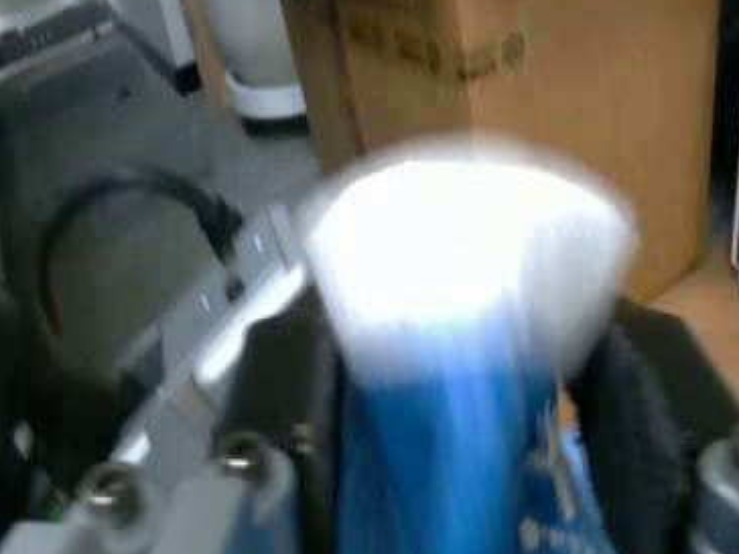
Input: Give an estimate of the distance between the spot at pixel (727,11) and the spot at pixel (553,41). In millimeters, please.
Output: I'd say 258mm.
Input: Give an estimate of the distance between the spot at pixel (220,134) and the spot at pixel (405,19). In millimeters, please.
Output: I'd say 954mm.
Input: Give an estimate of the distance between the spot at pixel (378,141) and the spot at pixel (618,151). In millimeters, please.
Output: I'd say 282mm.
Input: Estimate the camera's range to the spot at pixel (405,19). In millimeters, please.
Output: I'd say 667mm.
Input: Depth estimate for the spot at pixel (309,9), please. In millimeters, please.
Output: Close to 862mm.
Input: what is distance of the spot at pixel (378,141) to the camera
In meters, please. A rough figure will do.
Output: It's about 0.82m away.
